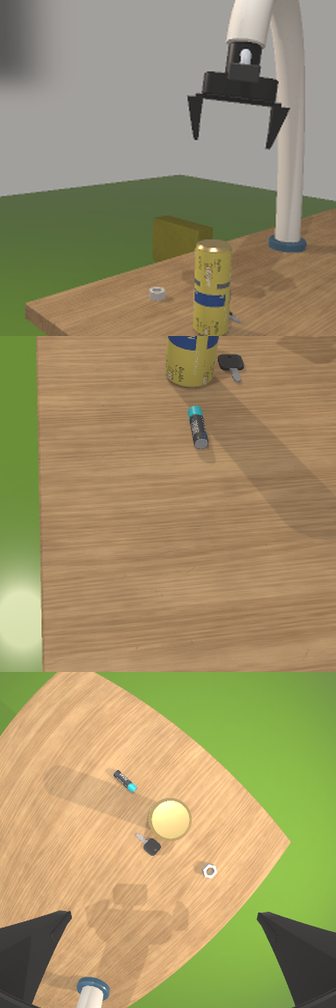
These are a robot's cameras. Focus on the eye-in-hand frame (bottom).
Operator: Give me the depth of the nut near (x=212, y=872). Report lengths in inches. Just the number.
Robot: 15.0
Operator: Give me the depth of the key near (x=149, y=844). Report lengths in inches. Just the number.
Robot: 14.3
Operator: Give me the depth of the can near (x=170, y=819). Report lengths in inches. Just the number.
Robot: 9.1
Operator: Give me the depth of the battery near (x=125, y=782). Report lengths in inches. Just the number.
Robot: 13.1
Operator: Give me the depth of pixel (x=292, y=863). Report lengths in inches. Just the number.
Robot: 47.9
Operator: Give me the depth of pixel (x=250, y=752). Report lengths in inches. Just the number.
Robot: 42.7
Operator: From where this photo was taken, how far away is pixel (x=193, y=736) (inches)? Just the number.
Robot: 40.7
